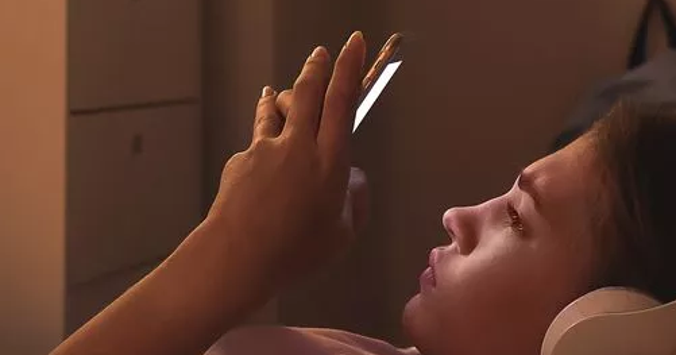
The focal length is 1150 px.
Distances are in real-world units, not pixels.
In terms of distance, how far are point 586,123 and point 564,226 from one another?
0.98 meters

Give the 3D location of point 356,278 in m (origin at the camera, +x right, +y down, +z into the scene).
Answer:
(0.03, 0.18, 2.02)

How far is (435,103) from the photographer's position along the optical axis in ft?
6.59

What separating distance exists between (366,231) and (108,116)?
0.66m

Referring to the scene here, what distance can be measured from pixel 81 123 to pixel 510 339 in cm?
80

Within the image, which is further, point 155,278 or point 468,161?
point 468,161

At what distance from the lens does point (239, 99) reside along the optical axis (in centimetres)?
175

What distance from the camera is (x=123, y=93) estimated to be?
1.52m

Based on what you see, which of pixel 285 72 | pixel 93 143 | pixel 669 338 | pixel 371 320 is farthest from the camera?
pixel 371 320

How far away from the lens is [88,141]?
4.78 ft

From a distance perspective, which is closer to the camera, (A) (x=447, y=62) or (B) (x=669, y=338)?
(B) (x=669, y=338)

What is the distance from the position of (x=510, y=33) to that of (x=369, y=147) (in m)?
0.32

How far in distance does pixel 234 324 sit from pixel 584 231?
0.81 feet

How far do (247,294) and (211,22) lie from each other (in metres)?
1.06

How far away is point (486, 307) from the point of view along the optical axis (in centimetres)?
81

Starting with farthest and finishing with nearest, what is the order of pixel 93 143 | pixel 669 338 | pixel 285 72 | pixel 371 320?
pixel 371 320 > pixel 285 72 > pixel 93 143 > pixel 669 338

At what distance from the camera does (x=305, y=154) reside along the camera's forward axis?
80cm

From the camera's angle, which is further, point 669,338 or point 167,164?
point 167,164

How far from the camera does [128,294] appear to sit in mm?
756

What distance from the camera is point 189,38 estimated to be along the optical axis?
168cm

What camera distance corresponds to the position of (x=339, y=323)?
6.48 ft

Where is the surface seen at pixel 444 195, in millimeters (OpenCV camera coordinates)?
(187, 31, 2013)

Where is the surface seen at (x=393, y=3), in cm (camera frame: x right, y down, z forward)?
(10, -31, 202)
